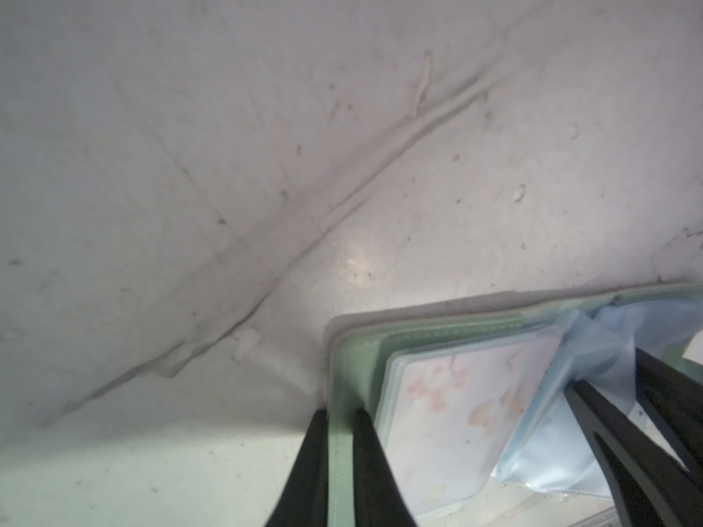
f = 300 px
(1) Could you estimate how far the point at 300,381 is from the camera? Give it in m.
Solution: I'd say 0.086 metres.
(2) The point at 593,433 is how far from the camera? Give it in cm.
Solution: The point at 593,433 sits about 11.5 centimetres away.
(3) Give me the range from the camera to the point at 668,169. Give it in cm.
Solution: Roughly 8.5 centimetres from the viewpoint.
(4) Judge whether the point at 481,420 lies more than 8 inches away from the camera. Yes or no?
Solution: No.
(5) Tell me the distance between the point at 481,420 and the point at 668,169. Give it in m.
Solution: That's roughly 0.097 metres.
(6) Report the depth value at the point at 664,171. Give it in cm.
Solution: About 8.5 centimetres from the camera.
